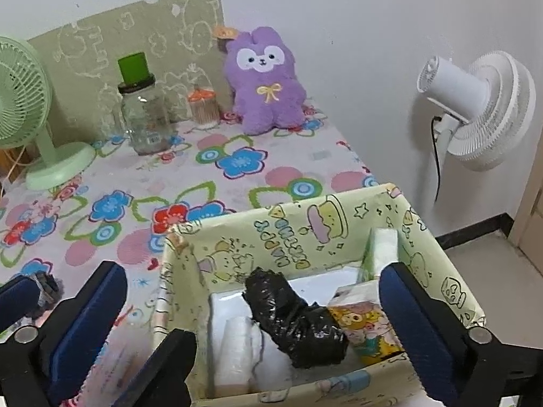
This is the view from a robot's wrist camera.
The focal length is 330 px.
Claim one: the purple plush sits left of the white fan. Claim two: the purple plush sits right of the white fan. Which claim is false, the second claim or the first claim?
A. the second claim
B. the first claim
A. the second claim

Which way would a fan aimed from the purple plush at the white fan push the air, left or right as seen by the camera?
A. left
B. right
B. right

Someone mistakenly called the smaller of these two the bigger one. Which did they call bigger, the black bag at (303, 330) or the purple plush?
A. the black bag
B. the purple plush
A. the black bag

For the sentence 'the black bag at (303, 330) is ___ than the purple plush', which word would give a correct statement, bigger or smaller?
A. smaller
B. bigger
A. smaller

